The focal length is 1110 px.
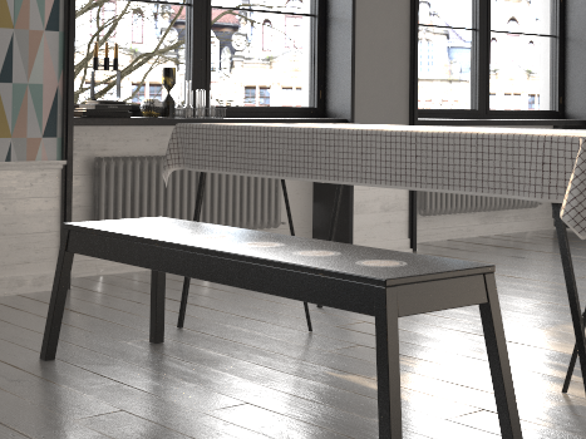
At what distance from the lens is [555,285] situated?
5.46m

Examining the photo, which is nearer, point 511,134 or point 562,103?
point 511,134

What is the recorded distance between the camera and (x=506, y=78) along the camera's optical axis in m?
54.7

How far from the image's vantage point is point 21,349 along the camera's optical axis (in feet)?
13.0

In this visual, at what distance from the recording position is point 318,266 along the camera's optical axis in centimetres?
277

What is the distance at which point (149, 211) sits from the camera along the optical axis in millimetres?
5789

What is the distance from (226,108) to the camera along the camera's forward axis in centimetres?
602

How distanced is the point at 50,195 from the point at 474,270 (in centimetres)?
289

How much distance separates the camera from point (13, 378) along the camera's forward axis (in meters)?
3.56

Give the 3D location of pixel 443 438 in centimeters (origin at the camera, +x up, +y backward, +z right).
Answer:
(-56, -294, 39)

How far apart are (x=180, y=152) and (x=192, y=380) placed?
1020mm

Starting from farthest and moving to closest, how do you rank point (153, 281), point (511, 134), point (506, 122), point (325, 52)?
point (506, 122) > point (325, 52) > point (153, 281) > point (511, 134)

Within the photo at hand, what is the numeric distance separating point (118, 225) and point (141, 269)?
7.13 feet

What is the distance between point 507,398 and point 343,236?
3.62m

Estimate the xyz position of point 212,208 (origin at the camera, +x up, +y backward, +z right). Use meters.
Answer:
(0.06, -6.04, -0.43)

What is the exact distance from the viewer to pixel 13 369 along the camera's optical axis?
3.68m

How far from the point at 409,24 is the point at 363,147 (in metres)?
3.33

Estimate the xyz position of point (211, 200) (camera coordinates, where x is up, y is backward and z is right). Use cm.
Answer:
(11, -604, -44)

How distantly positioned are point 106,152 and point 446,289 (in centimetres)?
329

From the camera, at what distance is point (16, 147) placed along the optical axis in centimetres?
506

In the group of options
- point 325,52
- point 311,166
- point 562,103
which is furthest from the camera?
point 562,103

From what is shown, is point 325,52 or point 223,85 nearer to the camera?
point 325,52

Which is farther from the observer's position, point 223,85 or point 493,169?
point 223,85
